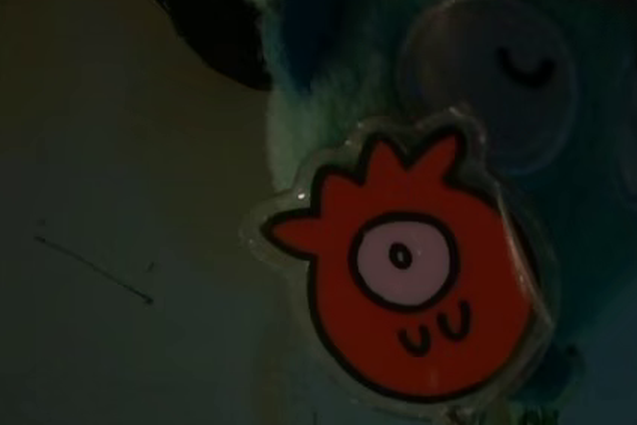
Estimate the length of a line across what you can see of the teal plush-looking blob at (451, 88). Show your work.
True span ≈ 5.6 cm
Opposite edges: (269, 109), (633, 69)
Span in the image = √((633 − 269)² + (109 − 69)²) = 366 px
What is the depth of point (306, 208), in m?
0.074
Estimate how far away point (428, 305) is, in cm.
7.2
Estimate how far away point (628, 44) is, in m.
0.093
